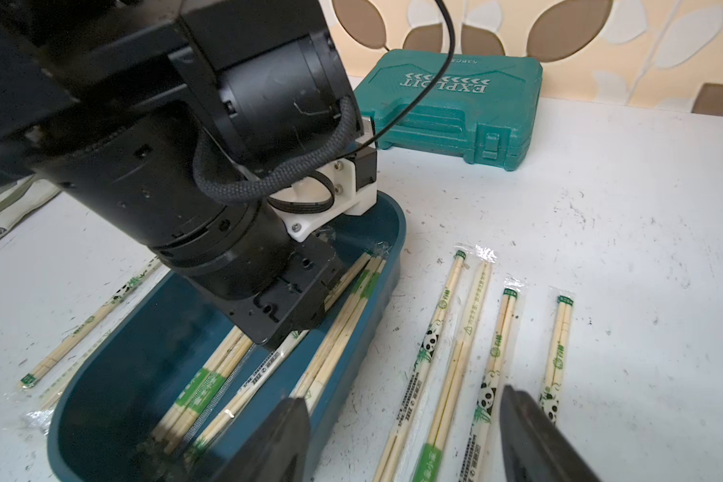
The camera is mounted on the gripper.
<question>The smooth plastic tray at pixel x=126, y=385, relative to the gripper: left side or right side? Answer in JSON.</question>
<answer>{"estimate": "left"}</answer>
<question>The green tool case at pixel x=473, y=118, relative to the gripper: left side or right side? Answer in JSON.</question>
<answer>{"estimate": "right"}</answer>
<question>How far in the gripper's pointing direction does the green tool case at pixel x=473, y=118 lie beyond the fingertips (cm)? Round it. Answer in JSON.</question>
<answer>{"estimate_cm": 34}</answer>
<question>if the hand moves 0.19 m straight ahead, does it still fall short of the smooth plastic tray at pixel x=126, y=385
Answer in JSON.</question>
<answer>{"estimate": false}</answer>
